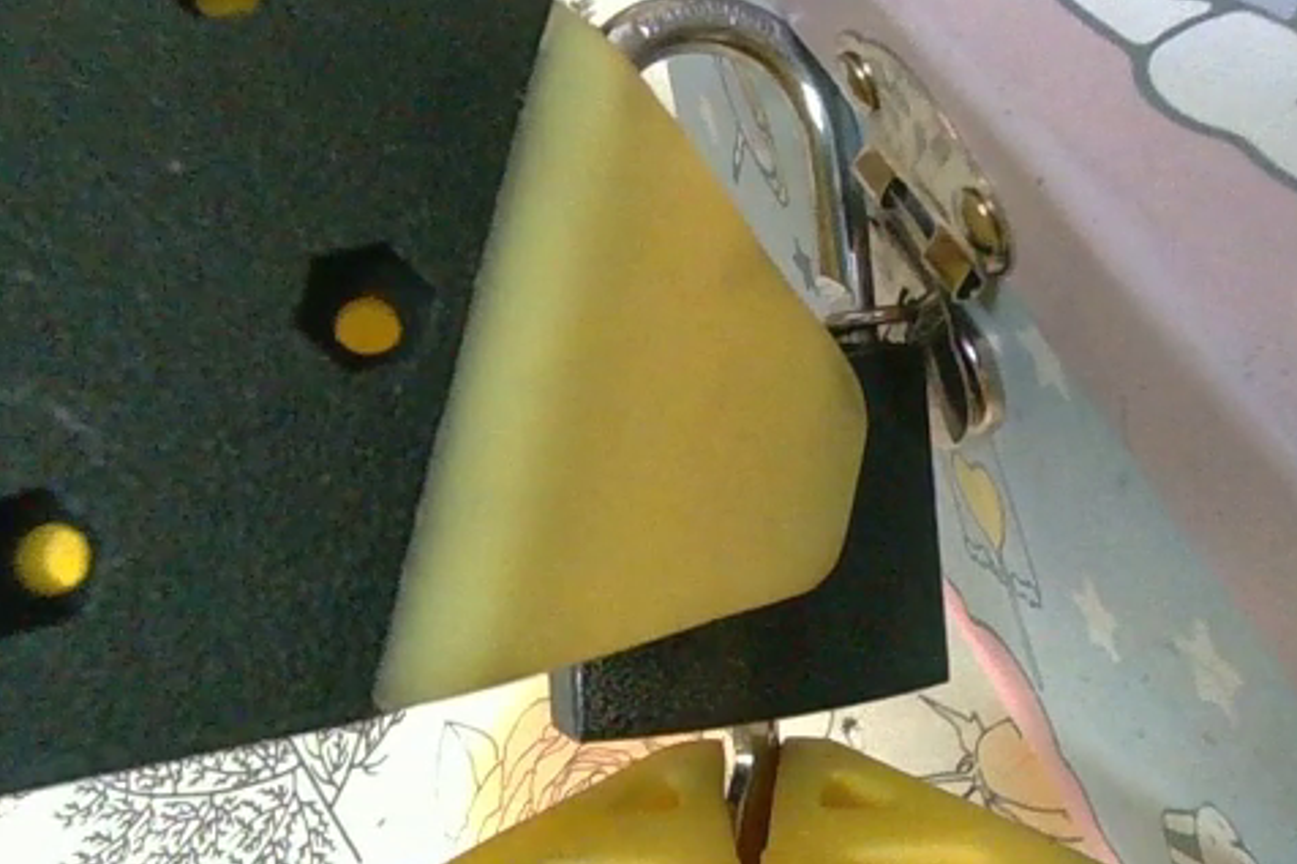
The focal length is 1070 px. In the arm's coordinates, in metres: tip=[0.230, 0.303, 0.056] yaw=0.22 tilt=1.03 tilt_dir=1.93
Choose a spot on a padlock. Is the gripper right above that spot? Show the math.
Padlock: pixel (802, 611)
Going straight down, the gripper lands at: (754, 805)
Offset right in the picture ≈ 0.009 m
Offset up in the picture ≈ 0.008 m
Picture right, in the arm's axes = (cos(yaw), sin(yaw)) = (cos(0.22), sin(0.22)) = (0.976, 0.218)
Picture up, in the arm's axes = (-sin(yaw), cos(yaw)) = (-0.218, 0.976)
Move = offset right · picture right + offset up · picture up = 0.009 · (0.976, 0.218) + 0.008 · (-0.218, 0.976) = (0.007, 0.010) m
Goal = tip + move = (0.230, 0.303) + (0.007, 0.010) = (0.237, 0.313) m
Length of the move = √(0.007² + 0.010²) = 0.012 m
Lined up (within 0.02 m)? 0.012 < 0.02, so yes
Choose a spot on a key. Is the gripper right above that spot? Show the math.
Key: pixel (747, 761)
Going straight down, the gripper lands at: (754, 805)
Offset right in the picture ≈ 0.002 m
Offset up in the picture ≈ 0.001 m
Picture right, in the arm's axes = (cos(yaw), sin(yaw)) = (cos(0.22), sin(0.22)) = (0.976, 0.218)
Picture up, in the arm's axes = (-sin(yaw), cos(yaw)) = (-0.218, 0.976)
Move = offset right · picture right + offset up · picture up = 0.002 · (0.976, 0.218) + 0.001 · (-0.218, 0.976) = (0.002, 0.001) m
Goal = tip + move = (0.230, 0.303) + (0.002, 0.001) = (0.232, 0.304) m
Length of the move = √(0.002² + 0.001²) = 0.002 m
Lined up (within 0.02 m)? 0.002 < 0.02, so yes
